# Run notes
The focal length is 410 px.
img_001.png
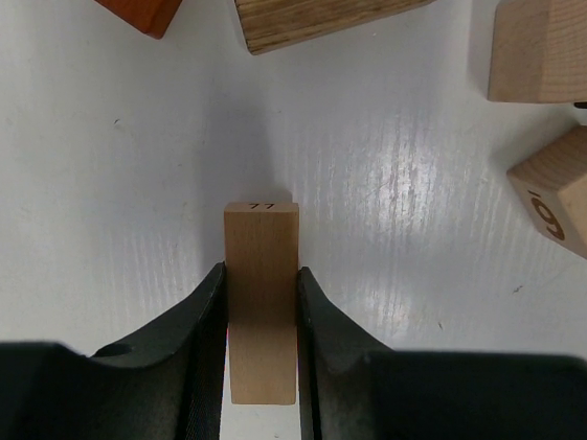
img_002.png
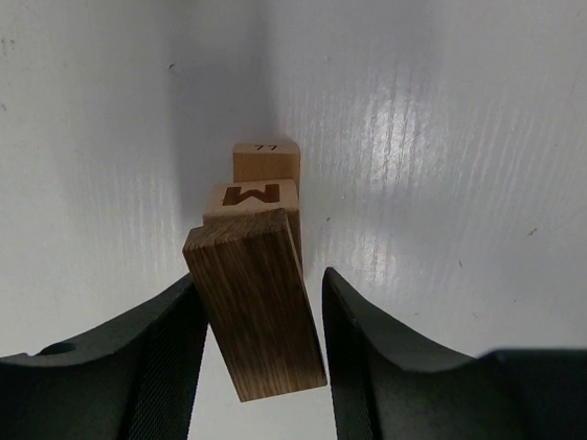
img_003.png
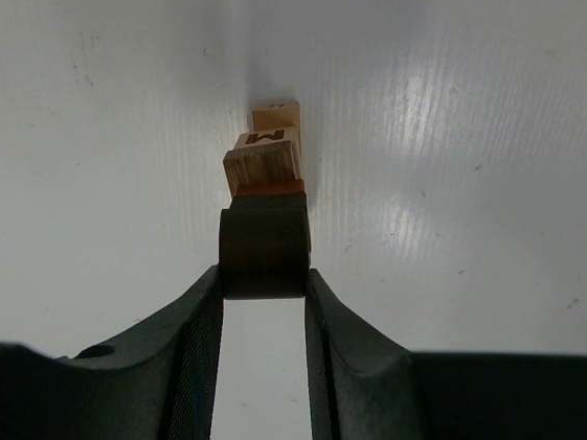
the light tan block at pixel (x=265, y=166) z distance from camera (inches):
7.1
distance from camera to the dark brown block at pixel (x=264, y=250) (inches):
5.9
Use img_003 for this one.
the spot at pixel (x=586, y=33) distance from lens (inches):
8.1
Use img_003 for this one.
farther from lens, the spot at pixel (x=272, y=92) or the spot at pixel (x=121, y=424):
spot at pixel (x=272, y=92)
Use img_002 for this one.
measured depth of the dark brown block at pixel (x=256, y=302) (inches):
4.6
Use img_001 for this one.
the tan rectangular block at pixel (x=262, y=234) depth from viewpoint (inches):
5.3
